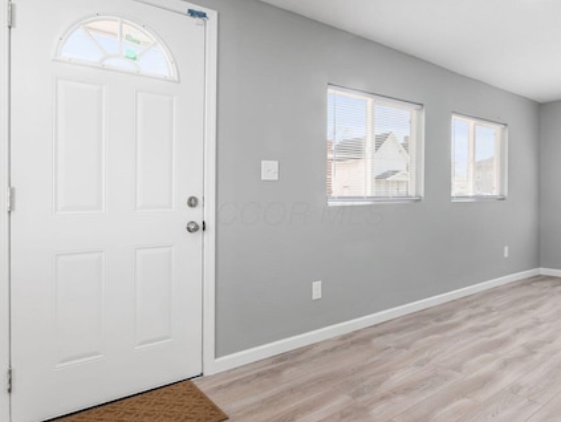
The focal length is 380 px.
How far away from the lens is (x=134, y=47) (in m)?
2.22

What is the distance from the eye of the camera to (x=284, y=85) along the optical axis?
2.79 m

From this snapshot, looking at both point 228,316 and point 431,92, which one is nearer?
point 228,316

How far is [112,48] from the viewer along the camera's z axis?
2150 mm

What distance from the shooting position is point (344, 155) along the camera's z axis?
3.23 metres

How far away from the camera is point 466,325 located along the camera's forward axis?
10.8 ft

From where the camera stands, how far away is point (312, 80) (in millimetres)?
2941

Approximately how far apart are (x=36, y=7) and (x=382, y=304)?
3194mm

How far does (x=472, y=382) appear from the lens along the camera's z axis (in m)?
2.30

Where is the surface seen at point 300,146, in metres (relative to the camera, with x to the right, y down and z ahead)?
(0.16, -0.48, 2.89)

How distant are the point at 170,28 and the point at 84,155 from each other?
0.91m

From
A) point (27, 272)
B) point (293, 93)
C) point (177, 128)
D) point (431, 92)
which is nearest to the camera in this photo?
point (27, 272)

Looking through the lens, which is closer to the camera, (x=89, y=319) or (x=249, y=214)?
(x=89, y=319)

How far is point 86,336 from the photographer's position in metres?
2.10

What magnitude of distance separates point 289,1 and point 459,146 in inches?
104

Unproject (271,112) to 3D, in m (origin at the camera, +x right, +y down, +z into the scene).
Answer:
(-0.06, -0.70, 2.73)

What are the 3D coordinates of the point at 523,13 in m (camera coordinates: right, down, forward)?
(1.80, -1.46, 2.76)

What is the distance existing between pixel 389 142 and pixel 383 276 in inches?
49.2

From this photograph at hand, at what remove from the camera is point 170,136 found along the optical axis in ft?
7.62

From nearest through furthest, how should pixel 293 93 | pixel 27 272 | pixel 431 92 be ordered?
pixel 27 272
pixel 293 93
pixel 431 92

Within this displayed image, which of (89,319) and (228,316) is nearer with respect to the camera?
(89,319)

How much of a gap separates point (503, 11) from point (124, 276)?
10.3 ft

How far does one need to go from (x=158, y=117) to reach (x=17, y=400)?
161cm
